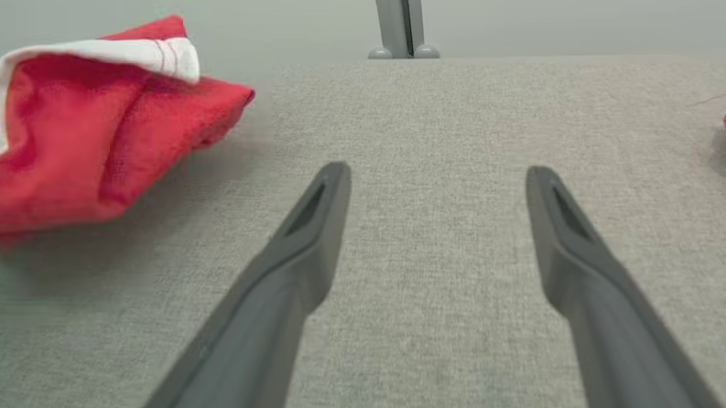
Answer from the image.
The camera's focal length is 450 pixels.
| lens-to-pixel <515, 223> distance | 0.21 metres |
| real distance pixel <124, 190> to the garment @ <91, 123> | 0.03 metres |
| viewer distance to the garment @ <91, 123> | 0.20 metres |
| distant one of pixel <626, 217>, pixel <438, 143> | pixel <438, 143> |
| measured distance pixel <626, 217> to pixel <515, 223> | 0.05 metres |
| pixel <124, 190> depth estimate | 0.21 metres |
| est. distance pixel <438, 143> to pixel <319, 283> | 0.19 metres |
| depth reading for pixel <360, 250> | 0.21 metres |
